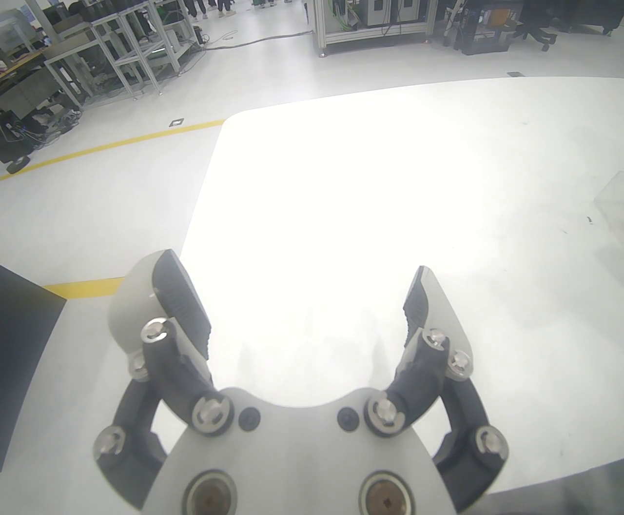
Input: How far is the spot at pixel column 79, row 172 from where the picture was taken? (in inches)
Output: 80.7 inches
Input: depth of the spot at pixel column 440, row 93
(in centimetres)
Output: 43.2 centimetres
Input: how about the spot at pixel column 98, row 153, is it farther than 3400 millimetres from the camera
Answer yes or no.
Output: no
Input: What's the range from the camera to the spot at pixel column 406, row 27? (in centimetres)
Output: 230.6 centimetres
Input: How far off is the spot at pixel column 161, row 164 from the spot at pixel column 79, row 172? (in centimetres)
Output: 96.9 centimetres
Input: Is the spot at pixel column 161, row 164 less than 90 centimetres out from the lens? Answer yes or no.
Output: no
